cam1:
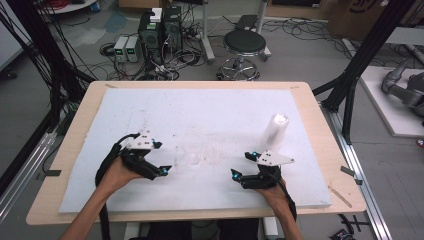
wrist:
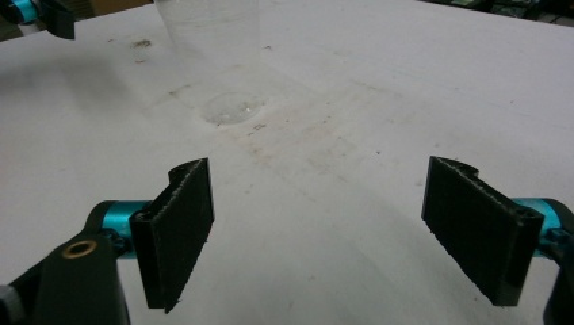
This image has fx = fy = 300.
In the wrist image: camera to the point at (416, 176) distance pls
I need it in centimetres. 16.6 cm.
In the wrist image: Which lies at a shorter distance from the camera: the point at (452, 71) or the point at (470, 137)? The point at (470, 137).
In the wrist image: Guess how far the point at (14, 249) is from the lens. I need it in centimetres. 14.8 cm.
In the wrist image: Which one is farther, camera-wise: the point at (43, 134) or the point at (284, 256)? The point at (43, 134).
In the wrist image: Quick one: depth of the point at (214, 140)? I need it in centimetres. 20.3 cm.
